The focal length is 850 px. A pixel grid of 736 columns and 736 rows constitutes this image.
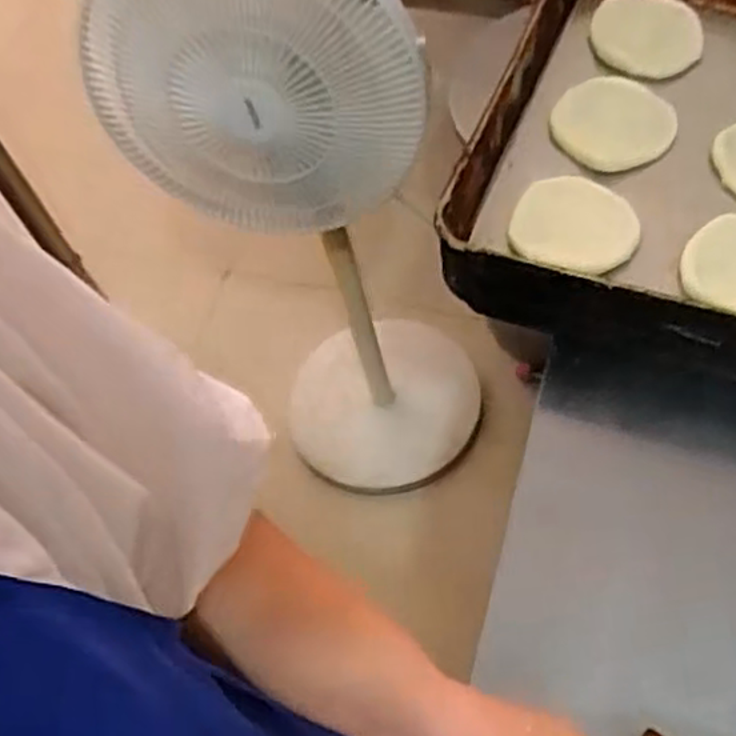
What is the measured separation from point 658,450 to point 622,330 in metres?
0.116

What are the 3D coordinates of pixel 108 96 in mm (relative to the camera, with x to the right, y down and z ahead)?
(-262, -279, 976)

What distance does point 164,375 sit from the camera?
35.7 centimetres

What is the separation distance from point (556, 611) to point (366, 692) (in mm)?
363

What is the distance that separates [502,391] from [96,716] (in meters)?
1.507

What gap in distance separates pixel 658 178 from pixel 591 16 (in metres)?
0.205

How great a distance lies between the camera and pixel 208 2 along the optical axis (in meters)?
0.935

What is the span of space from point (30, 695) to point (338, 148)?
2.641 feet

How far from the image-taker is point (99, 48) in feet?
3.126

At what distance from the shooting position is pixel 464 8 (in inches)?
83.53

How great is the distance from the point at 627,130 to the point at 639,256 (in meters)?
0.142

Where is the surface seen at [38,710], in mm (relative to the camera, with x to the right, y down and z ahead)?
(-75, 80, 206)

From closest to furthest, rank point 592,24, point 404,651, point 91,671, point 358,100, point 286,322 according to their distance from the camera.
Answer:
point 91,671, point 404,651, point 592,24, point 358,100, point 286,322

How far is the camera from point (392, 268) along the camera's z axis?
1.567 m

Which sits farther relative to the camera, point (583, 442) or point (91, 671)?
point (583, 442)

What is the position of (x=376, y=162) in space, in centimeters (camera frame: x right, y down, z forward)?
(1.5, -22.2, 96.3)

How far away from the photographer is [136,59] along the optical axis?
36.84 inches

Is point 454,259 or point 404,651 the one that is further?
point 454,259

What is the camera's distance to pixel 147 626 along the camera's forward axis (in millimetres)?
282

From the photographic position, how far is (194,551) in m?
0.381

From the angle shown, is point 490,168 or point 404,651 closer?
point 404,651

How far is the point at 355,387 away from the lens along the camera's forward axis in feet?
5.154

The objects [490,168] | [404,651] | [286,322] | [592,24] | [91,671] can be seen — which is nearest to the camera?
[91,671]
